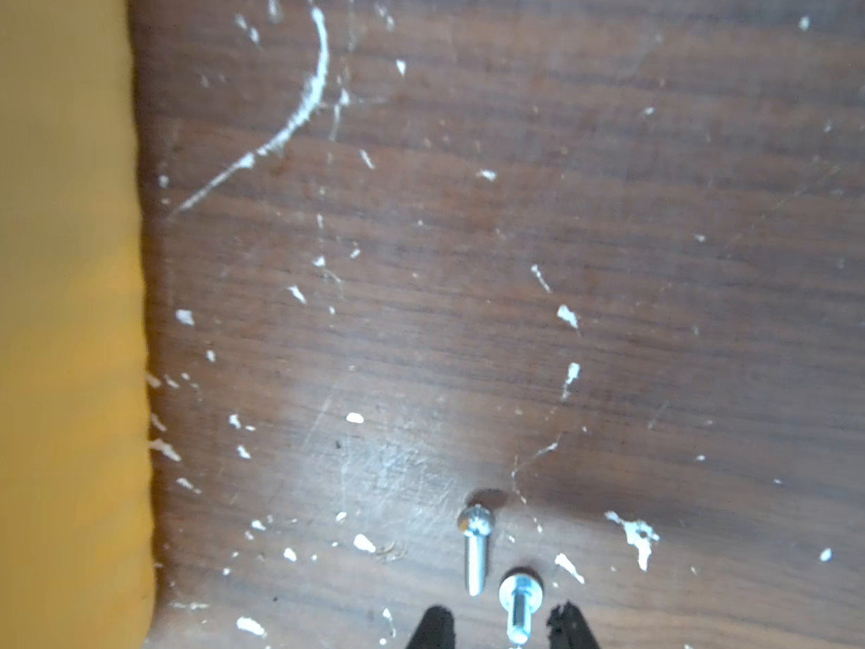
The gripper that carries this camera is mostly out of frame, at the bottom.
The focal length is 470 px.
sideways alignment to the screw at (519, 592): 0.6 cm to the right
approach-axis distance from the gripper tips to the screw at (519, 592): 2.6 cm
